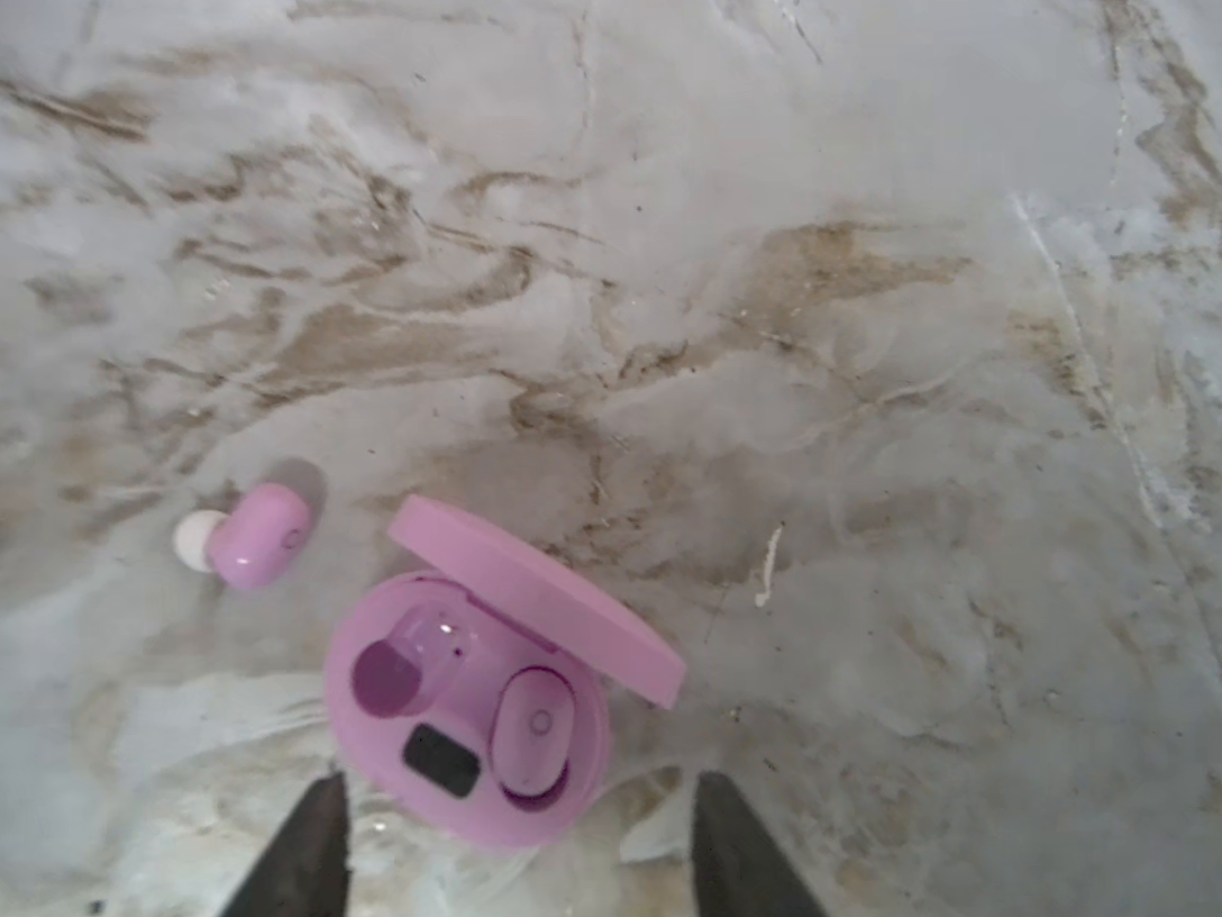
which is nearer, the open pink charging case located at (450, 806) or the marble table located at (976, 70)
the open pink charging case
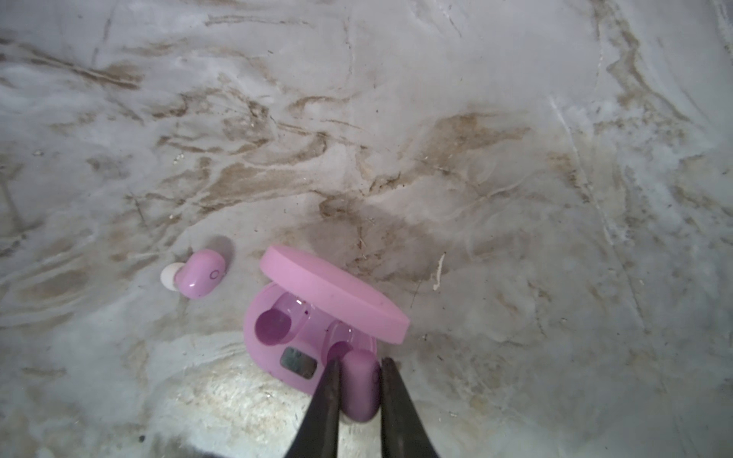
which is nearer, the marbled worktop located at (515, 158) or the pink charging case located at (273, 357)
the pink charging case
